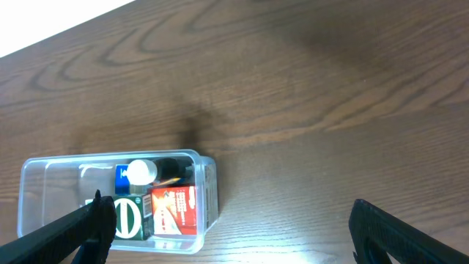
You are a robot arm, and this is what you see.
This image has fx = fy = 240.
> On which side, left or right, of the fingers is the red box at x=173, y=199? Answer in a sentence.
The red box at x=173, y=199 is positioned to the gripper's left.
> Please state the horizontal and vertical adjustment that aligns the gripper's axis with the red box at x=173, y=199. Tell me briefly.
You'd move 8.6 cm to the left and 15.8 cm down.
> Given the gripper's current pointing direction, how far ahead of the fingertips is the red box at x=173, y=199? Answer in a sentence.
The fingertips would draw even with the red box at x=173, y=199 after a forward move of 19.6 cm.
